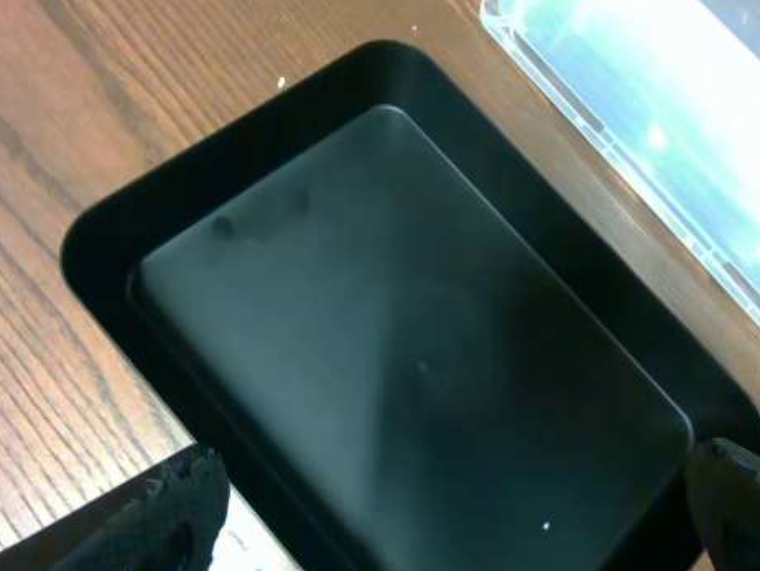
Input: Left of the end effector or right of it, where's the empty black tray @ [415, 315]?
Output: left
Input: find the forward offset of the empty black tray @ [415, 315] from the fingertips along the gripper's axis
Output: 15.8cm
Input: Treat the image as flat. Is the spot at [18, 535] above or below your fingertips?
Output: below
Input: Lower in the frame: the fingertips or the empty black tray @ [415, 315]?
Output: the fingertips
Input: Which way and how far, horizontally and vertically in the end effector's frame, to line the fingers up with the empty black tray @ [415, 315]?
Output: left: 1.8cm; down: 5.7cm
